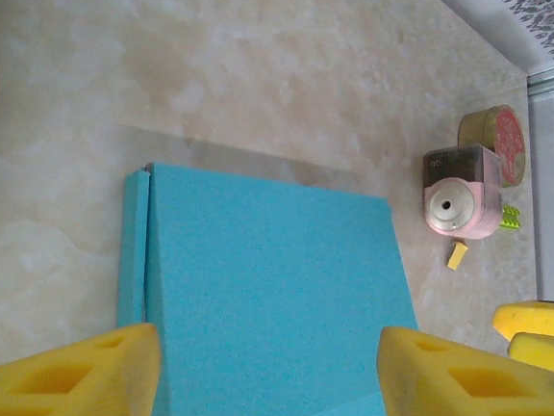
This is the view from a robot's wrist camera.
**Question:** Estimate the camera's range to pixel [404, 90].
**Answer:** 38.6 centimeters

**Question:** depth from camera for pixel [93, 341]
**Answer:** 7.9 centimeters

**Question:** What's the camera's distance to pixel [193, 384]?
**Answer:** 16.1 centimeters

